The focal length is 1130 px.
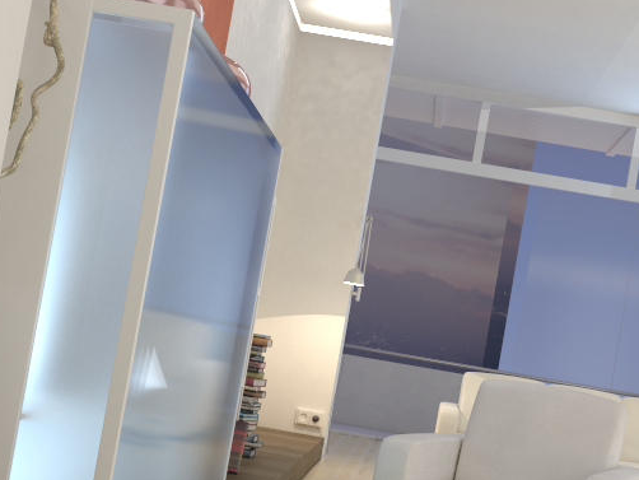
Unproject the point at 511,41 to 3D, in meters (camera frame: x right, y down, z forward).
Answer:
(1.59, -1.64, 9.39)

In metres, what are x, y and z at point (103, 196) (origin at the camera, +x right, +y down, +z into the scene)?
(-0.47, -0.09, 2.54)

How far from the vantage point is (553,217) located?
11049 millimetres

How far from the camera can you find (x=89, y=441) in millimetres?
2492

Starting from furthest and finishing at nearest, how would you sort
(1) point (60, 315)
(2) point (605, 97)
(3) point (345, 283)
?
1. (2) point (605, 97)
2. (3) point (345, 283)
3. (1) point (60, 315)

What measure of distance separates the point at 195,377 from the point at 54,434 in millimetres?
786

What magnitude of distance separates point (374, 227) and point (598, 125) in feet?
18.8

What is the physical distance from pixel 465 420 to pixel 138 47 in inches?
245

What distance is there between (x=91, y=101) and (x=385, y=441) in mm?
2104

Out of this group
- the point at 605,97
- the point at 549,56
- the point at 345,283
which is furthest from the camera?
the point at 605,97

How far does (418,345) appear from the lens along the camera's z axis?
17.2 m

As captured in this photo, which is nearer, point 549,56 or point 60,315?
point 60,315

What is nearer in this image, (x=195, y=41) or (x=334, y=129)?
(x=195, y=41)

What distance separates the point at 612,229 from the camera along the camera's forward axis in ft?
36.0

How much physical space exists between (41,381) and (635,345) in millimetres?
9150

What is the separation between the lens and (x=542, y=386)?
467 cm

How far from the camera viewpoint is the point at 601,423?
14.7 ft

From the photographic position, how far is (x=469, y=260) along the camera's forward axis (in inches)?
697

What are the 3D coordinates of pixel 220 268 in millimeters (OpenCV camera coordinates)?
(-290, 85, 3373)

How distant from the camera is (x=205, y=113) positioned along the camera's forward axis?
112 inches

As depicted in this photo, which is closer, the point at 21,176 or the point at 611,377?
the point at 21,176

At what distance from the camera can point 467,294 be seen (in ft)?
58.1

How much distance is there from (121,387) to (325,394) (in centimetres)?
606
